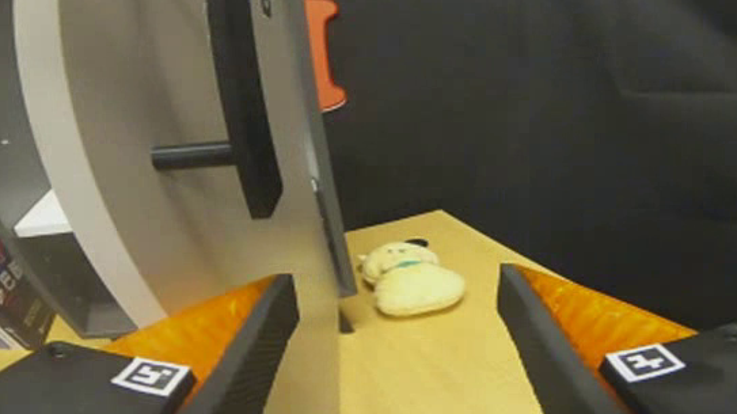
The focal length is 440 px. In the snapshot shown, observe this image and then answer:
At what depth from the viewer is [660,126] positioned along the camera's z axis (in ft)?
2.952

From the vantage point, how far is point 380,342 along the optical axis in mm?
702

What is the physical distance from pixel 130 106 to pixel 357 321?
693 millimetres

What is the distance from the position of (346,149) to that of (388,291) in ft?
1.536

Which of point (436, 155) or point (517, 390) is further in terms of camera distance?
point (436, 155)

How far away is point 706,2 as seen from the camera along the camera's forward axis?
2.224ft

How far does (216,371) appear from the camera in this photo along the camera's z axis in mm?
103

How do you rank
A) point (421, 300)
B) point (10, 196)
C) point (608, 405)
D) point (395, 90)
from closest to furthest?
point (608, 405)
point (10, 196)
point (421, 300)
point (395, 90)

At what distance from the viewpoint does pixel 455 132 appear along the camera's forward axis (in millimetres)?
1161

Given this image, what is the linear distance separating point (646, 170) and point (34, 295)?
142.3 cm

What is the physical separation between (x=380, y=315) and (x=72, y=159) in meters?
0.722

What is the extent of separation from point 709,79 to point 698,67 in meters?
0.043

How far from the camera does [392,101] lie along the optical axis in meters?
1.076

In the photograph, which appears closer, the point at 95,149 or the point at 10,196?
the point at 95,149

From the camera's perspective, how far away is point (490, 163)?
1.230 meters

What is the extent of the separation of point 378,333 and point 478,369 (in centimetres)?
18.6

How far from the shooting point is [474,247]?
97.5 cm

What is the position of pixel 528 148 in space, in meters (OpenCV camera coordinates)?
(0.477, -0.188, 1.254)

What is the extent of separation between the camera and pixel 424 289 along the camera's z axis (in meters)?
0.751

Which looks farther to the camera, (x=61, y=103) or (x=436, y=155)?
(x=436, y=155)

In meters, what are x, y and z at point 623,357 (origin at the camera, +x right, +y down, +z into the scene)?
(0.059, 0.045, 0.089)

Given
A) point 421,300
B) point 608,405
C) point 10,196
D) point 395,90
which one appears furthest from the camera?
point 395,90

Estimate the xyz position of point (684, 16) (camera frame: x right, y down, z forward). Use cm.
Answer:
(73.2, -46.2, 74.1)
